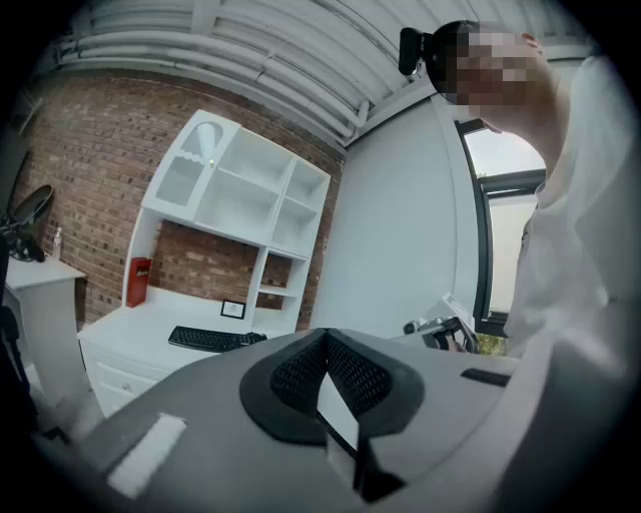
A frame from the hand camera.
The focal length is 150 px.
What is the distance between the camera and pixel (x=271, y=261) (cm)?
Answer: 115.2 cm
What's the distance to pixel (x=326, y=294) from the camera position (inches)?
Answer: 50.2 in
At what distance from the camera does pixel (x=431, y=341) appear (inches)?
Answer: 5.4 in
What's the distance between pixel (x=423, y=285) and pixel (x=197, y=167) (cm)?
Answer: 131.6 cm
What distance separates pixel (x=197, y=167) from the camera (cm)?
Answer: 59.2 cm
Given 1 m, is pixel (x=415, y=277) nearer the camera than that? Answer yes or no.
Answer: Yes
